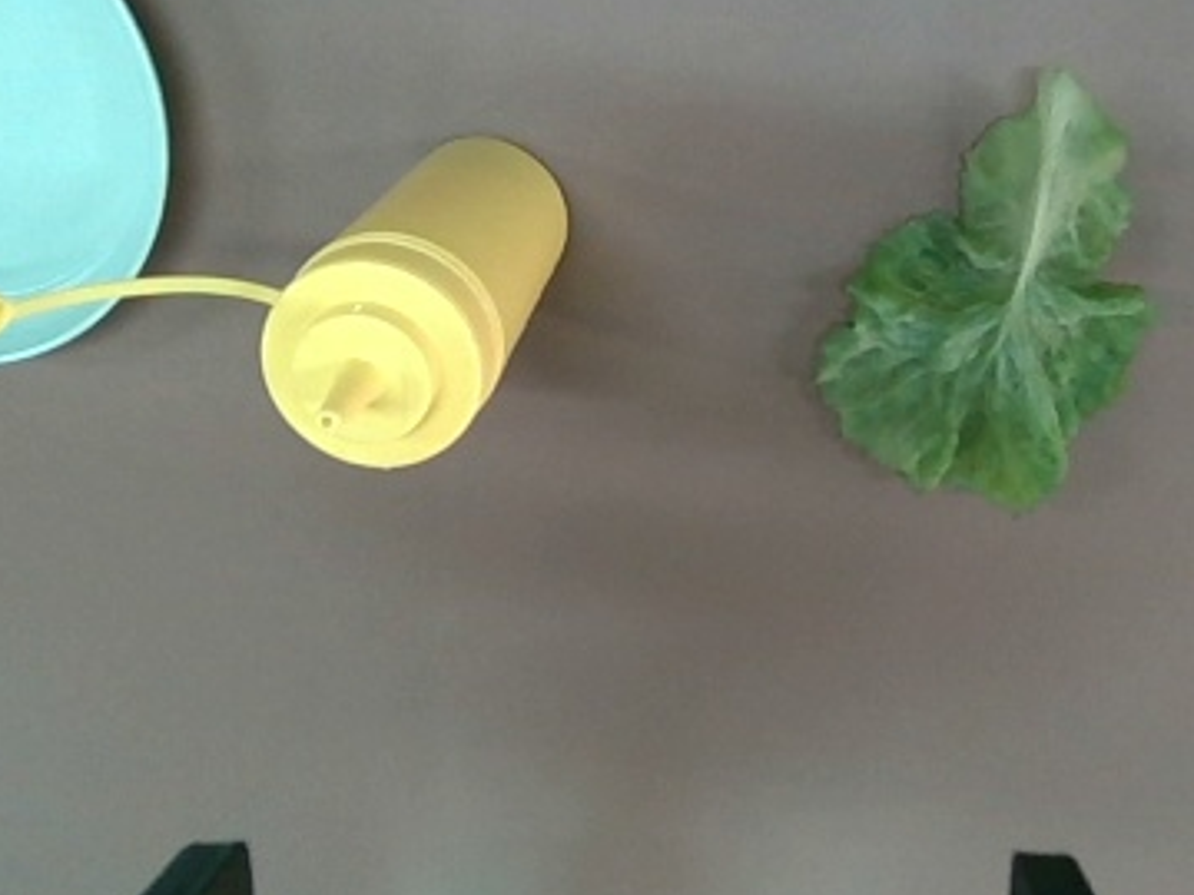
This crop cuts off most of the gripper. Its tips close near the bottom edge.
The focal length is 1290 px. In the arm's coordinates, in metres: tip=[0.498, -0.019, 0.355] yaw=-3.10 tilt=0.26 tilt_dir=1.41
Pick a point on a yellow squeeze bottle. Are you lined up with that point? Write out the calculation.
Yellow squeeze bottle: pixel (393, 336)
Going straight down, the gripper lands at: (740, 234)
Error right in the picture ≈ -0.085 m
Error up in the picture ≈ 0.014 m (as if seen from straight overhead; perspective puts the point's pixel below the landing spot)
Picture right, in the arm's axes = (cos(yaw), sin(yaw)) = (cos(-3.10), sin(-3.10)) = (-0.999, -0.042)
Picture up, in the arm's axes = (-sin(yaw), cos(yaw)) = (0.042, -0.999)
Move = error right × picture right + error up × picture up = -0.085 × (-0.999, -0.042) + 0.014 × (0.042, -0.999) = (0.086, -0.010) m
Goal = tip + move = (0.498, -0.019) + (0.086, -0.010) = (0.584, -0.029) m
Length of the move = √(0.086² + (-0.010)²) = 0.087 m
Lined up (within 0.02 m)? 0.087 ≥ 0.02, so no
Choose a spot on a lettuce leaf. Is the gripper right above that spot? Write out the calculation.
Lettuce leaf: pixel (980, 343)
Going straight down, the gripper lands at: (740, 234)
Error right in the picture ≈ 0.093 m
Error up in the picture ≈ -0.038 m
Picture right, in the arm's axes = (cos(yaw), sin(yaw)) = (cos(-3.10), sin(-3.10)) = (-0.999, -0.042)
Picture up, in the arm's axes = (-sin(yaw), cos(yaw)) = (0.042, -0.999)
Move = error right × picture right + error up × picture up = 0.093 × (-0.999, -0.042) + (-0.038) × (0.042, -0.999) = (-0.095, 0.034) m
Goal = tip + move = (0.498, -0.019) + (-0.095, 0.034) = (0.403, 0.015) m
Length of the move = √((-0.095)² + 0.034²) = 0.101 m
Lined up (within 0.02 m)? 0.101 ≥ 0.02, so no
